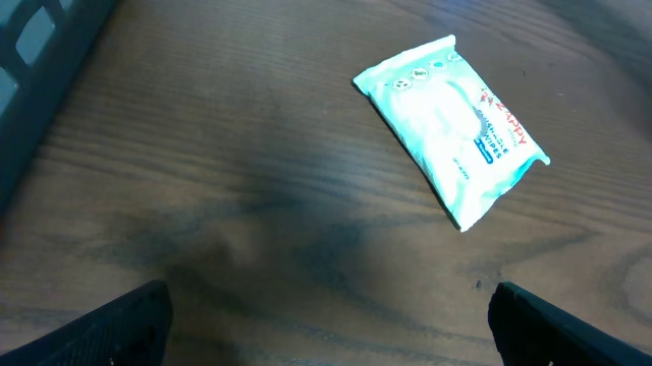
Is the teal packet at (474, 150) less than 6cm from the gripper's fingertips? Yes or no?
No
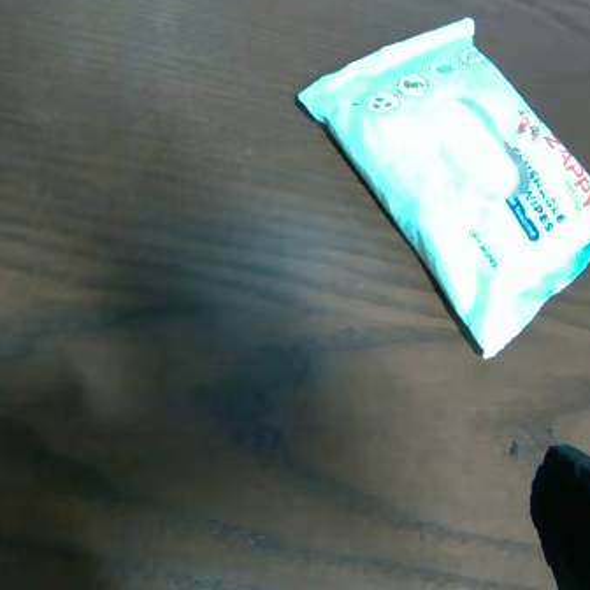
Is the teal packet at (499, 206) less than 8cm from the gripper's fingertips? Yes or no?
No
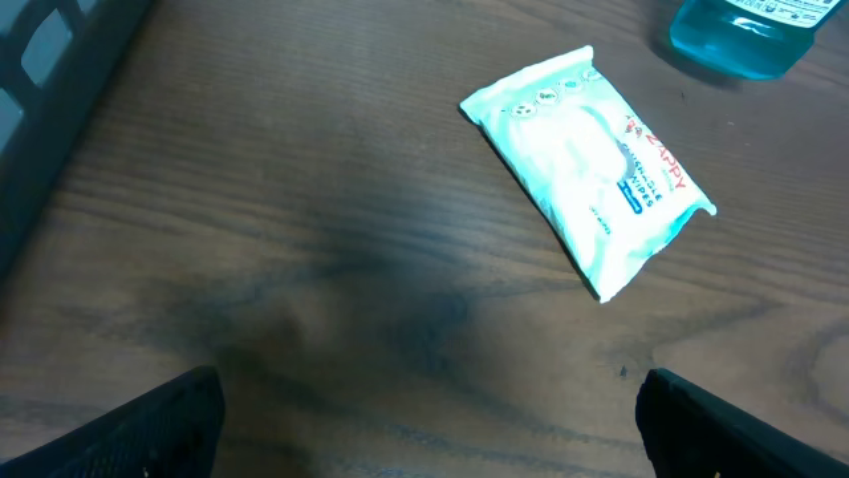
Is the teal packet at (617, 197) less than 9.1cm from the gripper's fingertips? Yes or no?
No
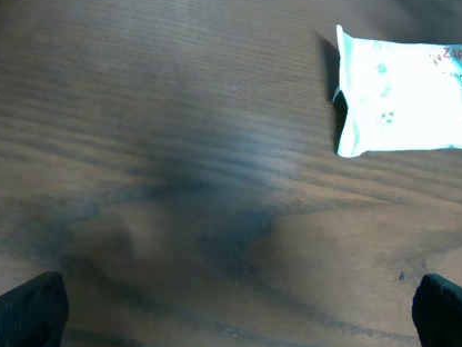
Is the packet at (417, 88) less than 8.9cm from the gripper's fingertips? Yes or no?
No
